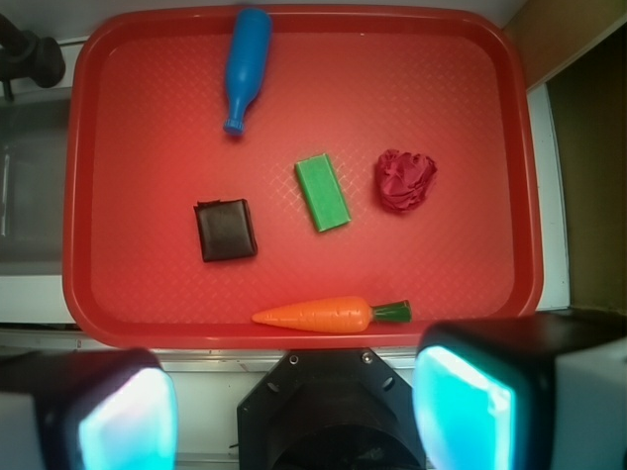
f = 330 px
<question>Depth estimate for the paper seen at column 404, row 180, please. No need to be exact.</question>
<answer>Approximately 28 centimetres.</answer>
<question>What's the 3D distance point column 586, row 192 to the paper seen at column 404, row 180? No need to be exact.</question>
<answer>17 centimetres or so.</answer>
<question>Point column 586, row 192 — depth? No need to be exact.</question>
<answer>29 centimetres, roughly.</answer>
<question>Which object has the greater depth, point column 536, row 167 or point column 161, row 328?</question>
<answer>Point column 536, row 167 lies farther out.</answer>
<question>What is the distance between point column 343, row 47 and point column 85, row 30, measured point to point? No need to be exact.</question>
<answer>It comes to 26 centimetres.</answer>
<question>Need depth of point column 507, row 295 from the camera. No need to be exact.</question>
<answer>The camera is 30 centimetres from point column 507, row 295.</answer>
